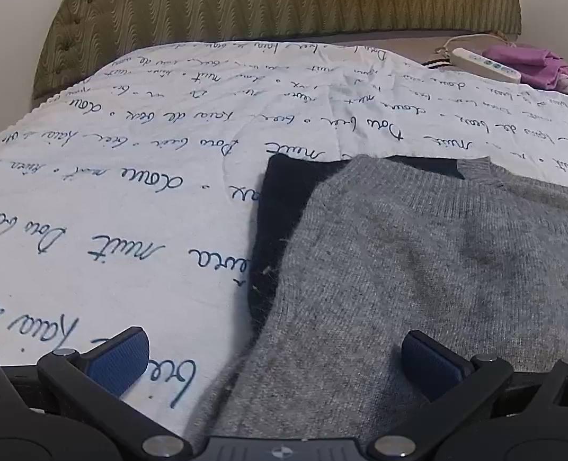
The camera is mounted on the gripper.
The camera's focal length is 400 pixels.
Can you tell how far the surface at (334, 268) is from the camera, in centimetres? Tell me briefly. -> Looks like 17.3cm.
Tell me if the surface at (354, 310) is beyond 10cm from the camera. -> Yes
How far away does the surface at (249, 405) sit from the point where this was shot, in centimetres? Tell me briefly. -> I'd estimate 12.5cm.
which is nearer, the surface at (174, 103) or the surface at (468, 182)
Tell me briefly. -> The surface at (468, 182) is closer.
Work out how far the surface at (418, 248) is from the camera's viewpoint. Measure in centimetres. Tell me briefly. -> The depth is 19.1cm.
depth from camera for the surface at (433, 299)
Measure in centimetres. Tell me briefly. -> Roughly 17.0cm from the viewpoint.
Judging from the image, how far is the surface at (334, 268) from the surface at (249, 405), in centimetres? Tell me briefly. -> Around 7.3cm, point to point.
